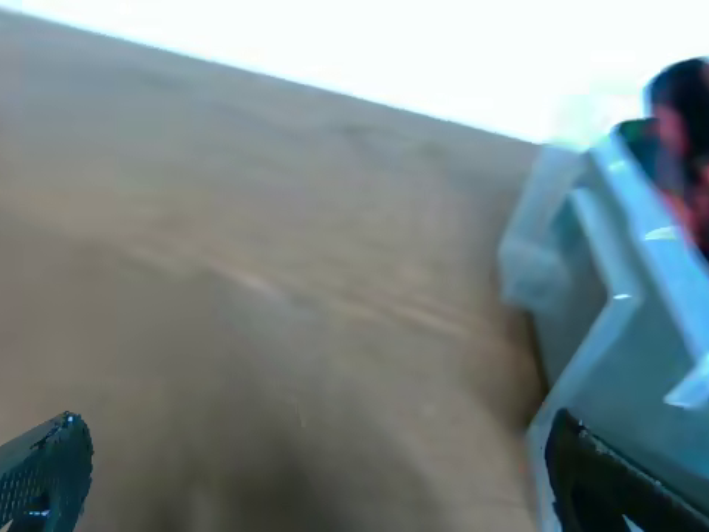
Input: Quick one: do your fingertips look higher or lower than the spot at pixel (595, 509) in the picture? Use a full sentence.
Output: The fingertips are higher in the picture.
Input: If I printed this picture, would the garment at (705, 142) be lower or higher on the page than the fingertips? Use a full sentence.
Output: In the picture, the garment at (705, 142) appears higher than the fingertips.
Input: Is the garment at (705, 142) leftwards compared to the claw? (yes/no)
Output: no
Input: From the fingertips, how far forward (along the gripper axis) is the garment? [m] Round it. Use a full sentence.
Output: Along the tool axis, the garment sits beyond the tool tip by 0.16 m.
